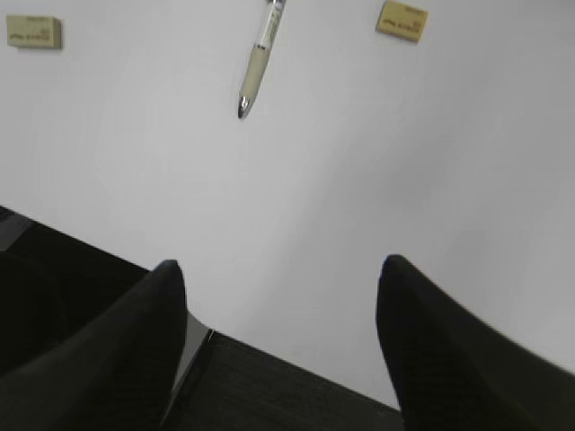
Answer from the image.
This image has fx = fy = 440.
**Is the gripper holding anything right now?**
No, there is nothing between its two dark fingers.

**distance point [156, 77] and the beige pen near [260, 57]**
About 78mm.

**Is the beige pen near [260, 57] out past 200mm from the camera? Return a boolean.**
True

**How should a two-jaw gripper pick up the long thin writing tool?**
Pinch across its barrel

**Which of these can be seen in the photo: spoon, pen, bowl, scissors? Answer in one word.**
Pen

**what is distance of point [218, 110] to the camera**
About 328mm.

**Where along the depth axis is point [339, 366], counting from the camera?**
About 366mm.

